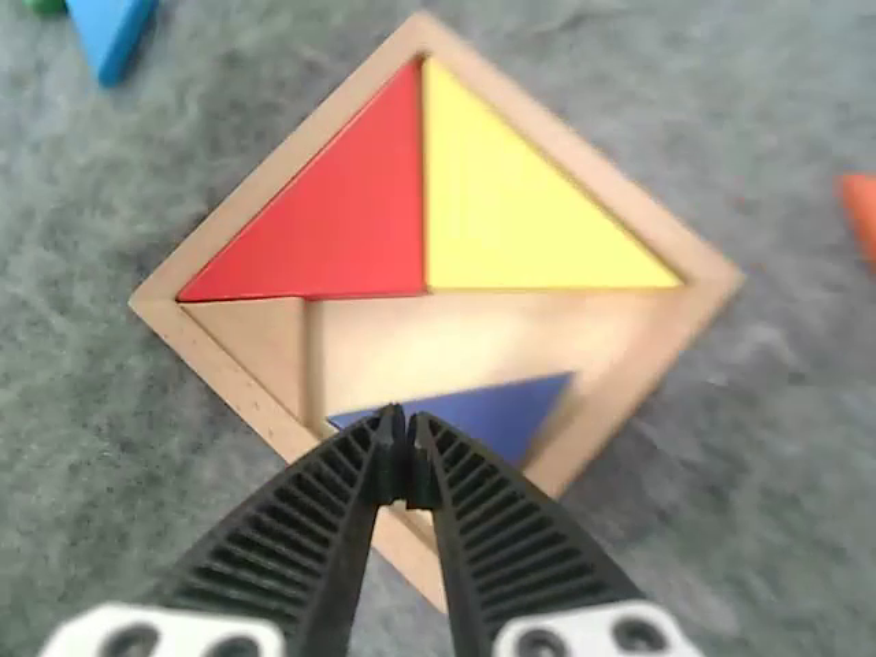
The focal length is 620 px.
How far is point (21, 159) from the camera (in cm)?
19.5
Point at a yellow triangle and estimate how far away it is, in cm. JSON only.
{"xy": [512, 225], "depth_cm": 17.9}
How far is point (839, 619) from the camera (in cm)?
16.7
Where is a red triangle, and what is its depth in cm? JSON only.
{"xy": [338, 233], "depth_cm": 17.9}
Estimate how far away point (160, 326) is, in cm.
17.7
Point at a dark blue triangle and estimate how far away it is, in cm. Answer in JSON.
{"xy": [503, 416], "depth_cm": 17.3}
